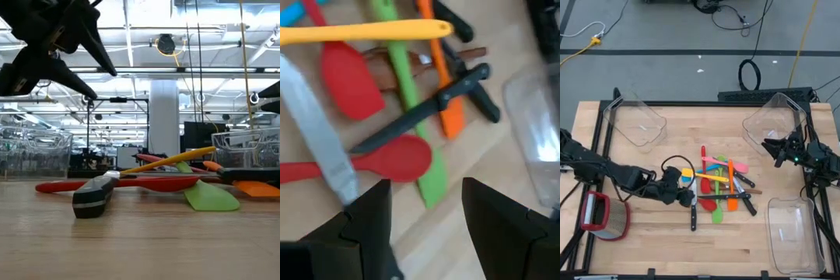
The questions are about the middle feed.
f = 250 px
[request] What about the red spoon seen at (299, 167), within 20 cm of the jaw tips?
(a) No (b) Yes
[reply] b
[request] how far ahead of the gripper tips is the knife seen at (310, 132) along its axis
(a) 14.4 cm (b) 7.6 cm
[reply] b
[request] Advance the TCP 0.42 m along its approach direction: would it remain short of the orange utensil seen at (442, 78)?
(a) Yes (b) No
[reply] b
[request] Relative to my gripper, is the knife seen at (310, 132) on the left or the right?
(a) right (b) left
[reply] b
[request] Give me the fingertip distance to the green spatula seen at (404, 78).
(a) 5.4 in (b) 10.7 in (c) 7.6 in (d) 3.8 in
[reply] a
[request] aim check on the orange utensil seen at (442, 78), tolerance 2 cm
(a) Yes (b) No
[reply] b
